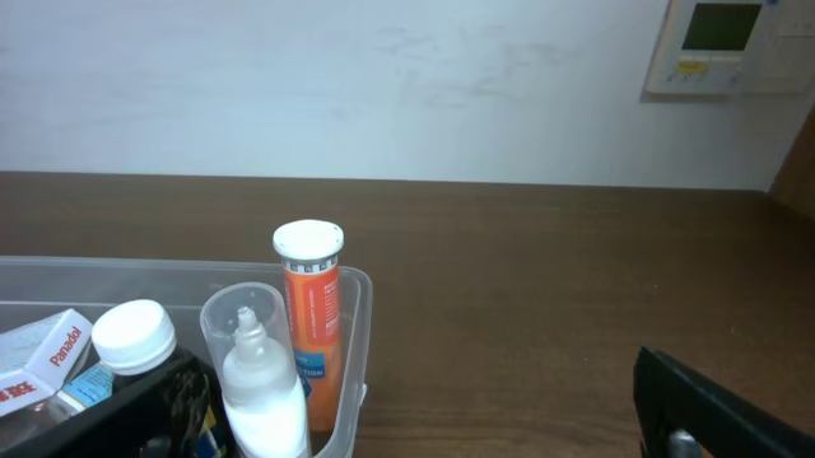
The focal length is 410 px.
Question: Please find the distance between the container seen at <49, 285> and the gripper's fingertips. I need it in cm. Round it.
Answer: about 28 cm

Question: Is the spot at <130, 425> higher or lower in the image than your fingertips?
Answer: lower

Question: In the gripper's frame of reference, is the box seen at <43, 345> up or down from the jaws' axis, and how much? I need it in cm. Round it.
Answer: 9 cm down

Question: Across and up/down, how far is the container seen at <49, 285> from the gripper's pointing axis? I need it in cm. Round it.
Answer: 22 cm left and 7 cm down

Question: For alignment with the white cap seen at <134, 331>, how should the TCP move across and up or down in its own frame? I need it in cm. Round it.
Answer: 12 cm left and 5 cm down

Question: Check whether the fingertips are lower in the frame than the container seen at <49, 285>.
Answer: yes

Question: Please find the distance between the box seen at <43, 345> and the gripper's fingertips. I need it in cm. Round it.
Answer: about 25 cm

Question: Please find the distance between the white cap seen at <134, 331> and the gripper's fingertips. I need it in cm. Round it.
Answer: about 15 cm

